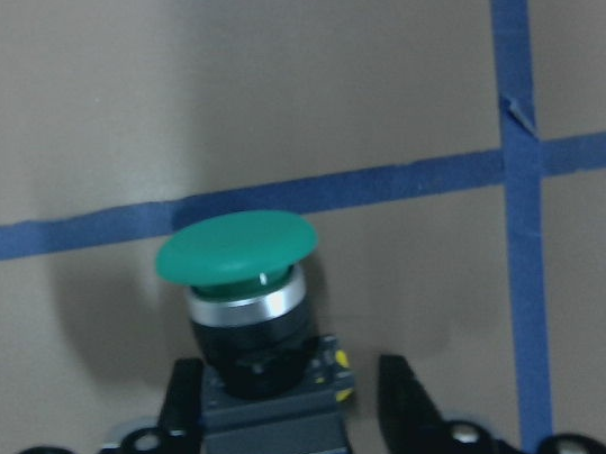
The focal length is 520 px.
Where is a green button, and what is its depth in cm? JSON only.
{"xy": [244, 247], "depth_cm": 11.2}
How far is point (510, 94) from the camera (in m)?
0.140
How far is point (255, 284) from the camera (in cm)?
11.7
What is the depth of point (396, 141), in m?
0.141
